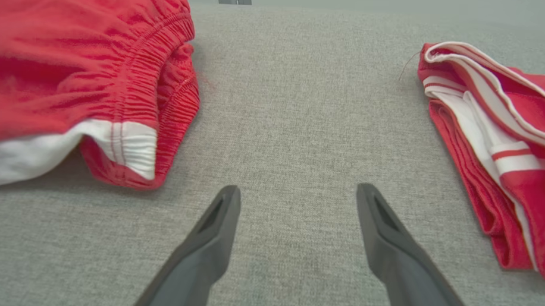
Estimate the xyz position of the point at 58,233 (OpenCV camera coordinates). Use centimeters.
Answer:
(-10.7, 4.1, 14.6)

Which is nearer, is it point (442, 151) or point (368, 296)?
point (368, 296)

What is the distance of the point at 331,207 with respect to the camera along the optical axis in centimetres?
14.9

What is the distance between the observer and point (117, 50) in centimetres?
15.8

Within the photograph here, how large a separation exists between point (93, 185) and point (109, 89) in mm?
56

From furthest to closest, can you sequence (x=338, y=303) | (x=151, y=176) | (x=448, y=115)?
(x=448, y=115) > (x=151, y=176) > (x=338, y=303)

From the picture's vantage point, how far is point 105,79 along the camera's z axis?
15.0 cm

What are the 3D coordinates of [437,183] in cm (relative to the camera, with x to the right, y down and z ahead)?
(9.3, 1.7, 15.7)

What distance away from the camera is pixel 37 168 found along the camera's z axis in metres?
0.150

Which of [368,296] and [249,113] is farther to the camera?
[249,113]

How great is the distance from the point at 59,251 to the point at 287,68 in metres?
0.188

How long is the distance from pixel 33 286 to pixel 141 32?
13.9 cm

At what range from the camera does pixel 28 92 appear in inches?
6.07

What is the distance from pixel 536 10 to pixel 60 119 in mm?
708

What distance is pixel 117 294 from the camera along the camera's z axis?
0.127 meters

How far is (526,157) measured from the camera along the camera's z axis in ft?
0.450

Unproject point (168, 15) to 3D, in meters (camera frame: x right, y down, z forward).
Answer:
(-0.065, -0.086, 0.190)

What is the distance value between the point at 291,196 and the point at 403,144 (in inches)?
3.14

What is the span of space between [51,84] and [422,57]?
237 millimetres

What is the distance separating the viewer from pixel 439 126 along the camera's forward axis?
182 millimetres

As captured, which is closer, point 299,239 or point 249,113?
point 299,239

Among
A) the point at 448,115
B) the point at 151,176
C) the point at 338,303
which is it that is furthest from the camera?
the point at 448,115

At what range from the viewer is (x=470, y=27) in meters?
0.296
